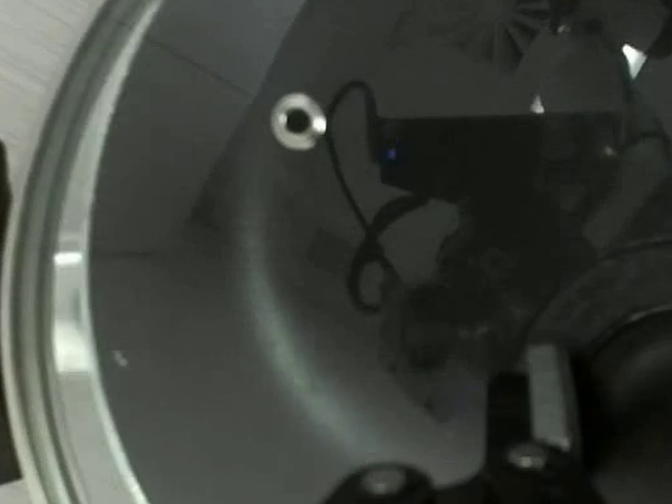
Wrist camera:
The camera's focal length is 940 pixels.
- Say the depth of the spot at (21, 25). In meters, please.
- 0.316 m
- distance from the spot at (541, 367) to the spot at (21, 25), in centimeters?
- 22.5 cm
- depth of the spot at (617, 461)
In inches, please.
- 6.1 in
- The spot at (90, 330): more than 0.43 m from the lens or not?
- no
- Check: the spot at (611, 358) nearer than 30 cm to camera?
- yes
